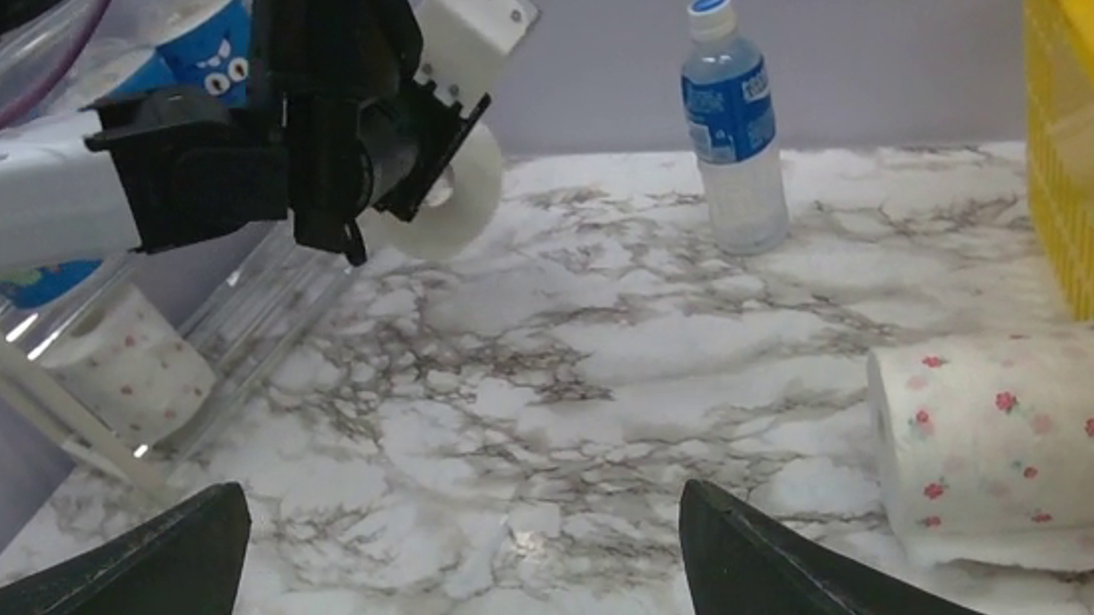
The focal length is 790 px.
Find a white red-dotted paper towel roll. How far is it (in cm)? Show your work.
Location: (997, 426)
Endpoints: (996, 336), (996, 562)
Span in pixels = 562 − 336 = 226 px
Physical span ≈ 11.8 cm
Depth = focal length × physical span ÷ span in pixels = 790 × 11.8 ÷ 226 = 41.2 cm
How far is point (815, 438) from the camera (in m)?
0.53
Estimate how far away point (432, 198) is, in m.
0.53
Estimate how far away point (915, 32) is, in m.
0.62
